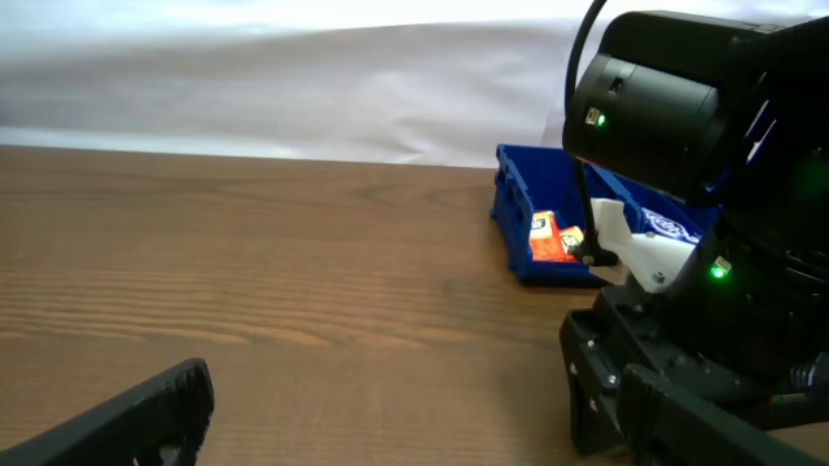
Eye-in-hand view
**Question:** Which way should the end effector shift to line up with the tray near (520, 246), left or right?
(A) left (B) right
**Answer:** (B) right

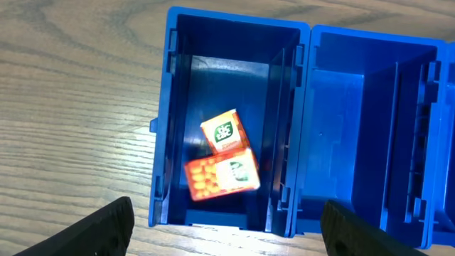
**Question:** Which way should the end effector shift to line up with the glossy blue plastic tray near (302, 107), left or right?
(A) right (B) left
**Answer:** (A) right

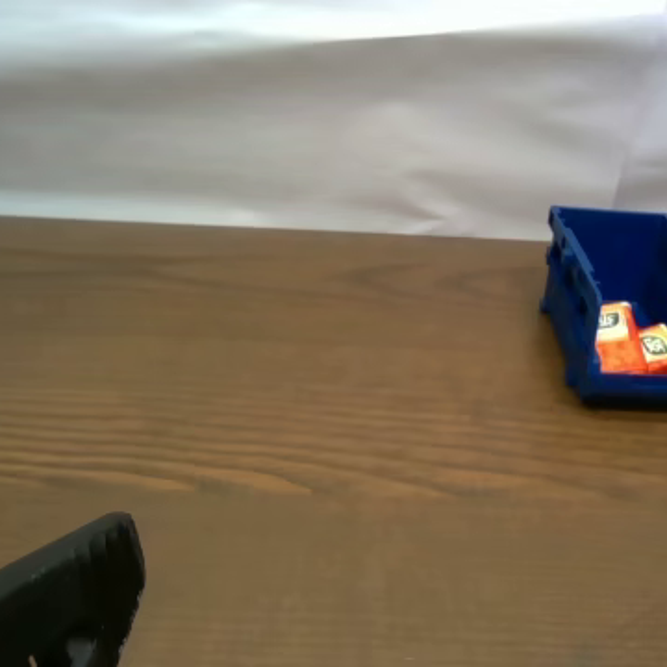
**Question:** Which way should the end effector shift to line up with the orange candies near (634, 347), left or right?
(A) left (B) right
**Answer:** (B) right

